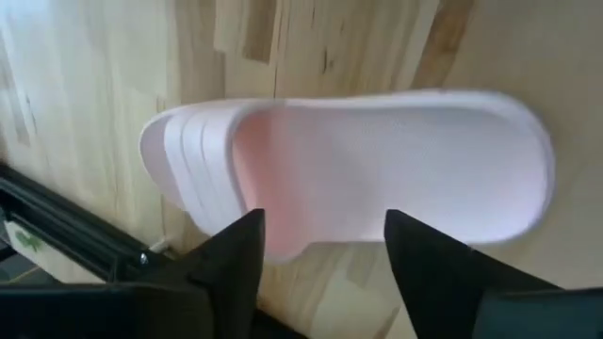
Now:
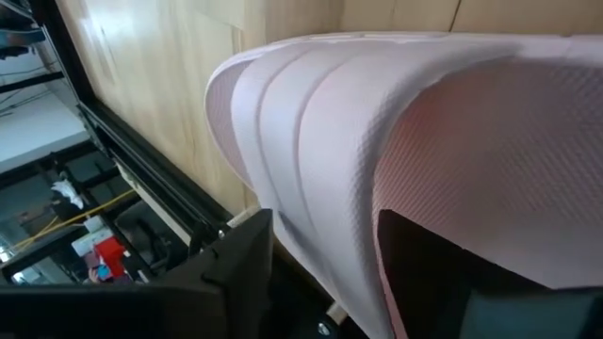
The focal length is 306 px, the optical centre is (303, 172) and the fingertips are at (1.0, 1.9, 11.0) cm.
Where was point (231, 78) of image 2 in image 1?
[161, 125]
